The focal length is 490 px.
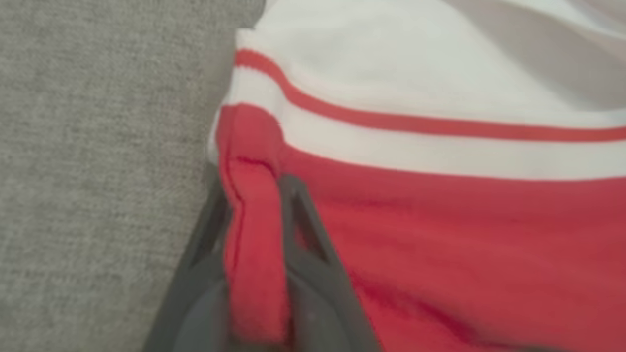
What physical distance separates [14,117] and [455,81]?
0.333 ft

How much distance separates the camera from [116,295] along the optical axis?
0.282 feet

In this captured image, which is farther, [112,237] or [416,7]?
[416,7]

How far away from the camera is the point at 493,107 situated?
121mm

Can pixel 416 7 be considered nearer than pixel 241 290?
No

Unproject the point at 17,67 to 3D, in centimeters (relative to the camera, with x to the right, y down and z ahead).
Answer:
(-6.6, -2.4, 10.2)

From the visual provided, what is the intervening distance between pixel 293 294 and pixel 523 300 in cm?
5.2

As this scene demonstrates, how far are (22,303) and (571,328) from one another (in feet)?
0.343

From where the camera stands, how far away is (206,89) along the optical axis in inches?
4.45

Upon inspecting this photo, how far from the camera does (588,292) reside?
107 millimetres

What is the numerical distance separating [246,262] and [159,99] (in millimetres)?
49

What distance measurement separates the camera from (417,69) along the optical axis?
121mm

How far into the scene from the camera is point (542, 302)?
0.338 feet

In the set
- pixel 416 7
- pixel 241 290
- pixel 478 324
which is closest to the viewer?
pixel 241 290

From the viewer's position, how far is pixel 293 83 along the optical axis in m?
0.111

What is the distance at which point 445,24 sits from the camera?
0.130 meters

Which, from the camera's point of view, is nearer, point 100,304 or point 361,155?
point 100,304

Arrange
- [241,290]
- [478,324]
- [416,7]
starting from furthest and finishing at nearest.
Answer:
[416,7], [478,324], [241,290]

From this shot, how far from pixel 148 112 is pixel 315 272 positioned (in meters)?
0.055

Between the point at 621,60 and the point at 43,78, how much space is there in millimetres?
139

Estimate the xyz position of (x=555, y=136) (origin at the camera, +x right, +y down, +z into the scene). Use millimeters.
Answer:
(58, -10, 121)

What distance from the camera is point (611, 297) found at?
10.8 centimetres

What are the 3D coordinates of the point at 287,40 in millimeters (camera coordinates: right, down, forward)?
(-6, -33, 117)
